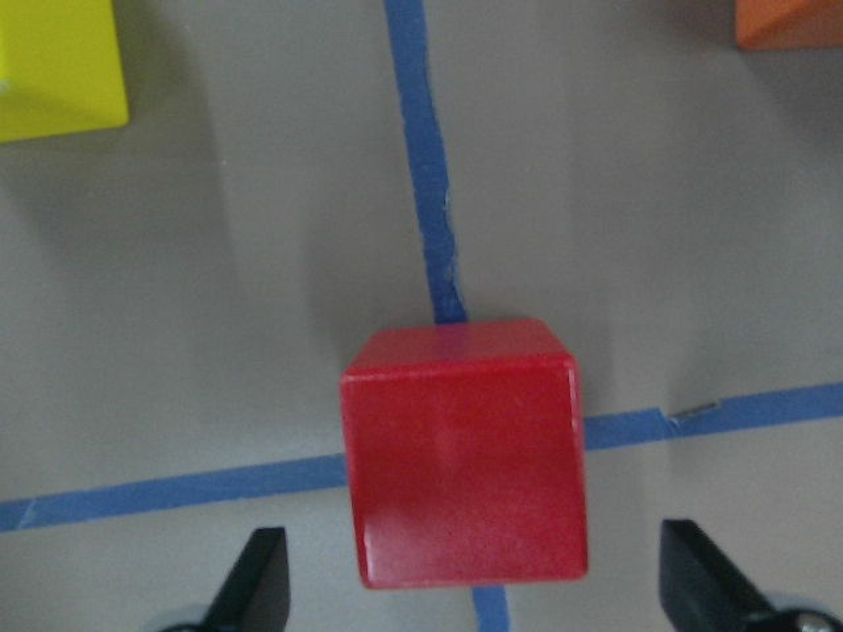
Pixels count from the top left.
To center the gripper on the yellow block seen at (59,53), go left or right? left
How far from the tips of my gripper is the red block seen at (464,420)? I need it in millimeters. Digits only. 50
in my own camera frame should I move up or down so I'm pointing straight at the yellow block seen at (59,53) up
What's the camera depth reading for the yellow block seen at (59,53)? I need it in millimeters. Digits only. 134
